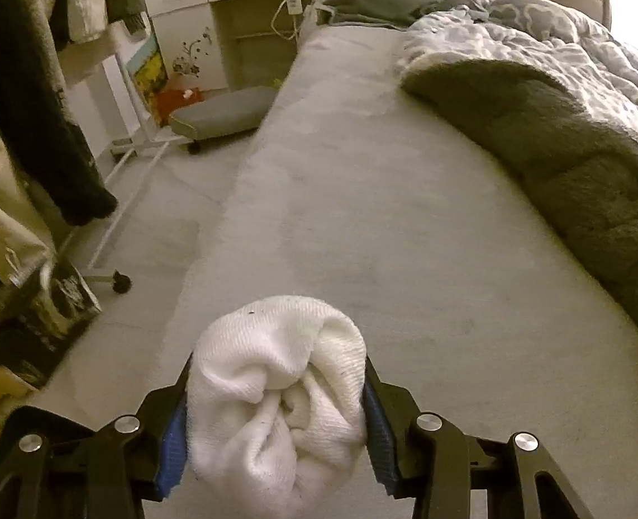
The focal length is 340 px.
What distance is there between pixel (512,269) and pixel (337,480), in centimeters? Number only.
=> 20.4
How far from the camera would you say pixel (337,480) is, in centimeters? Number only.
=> 8.7
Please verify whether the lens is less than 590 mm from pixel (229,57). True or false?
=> false
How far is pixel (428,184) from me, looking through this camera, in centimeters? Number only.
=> 29.5
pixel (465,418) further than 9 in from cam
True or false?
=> false
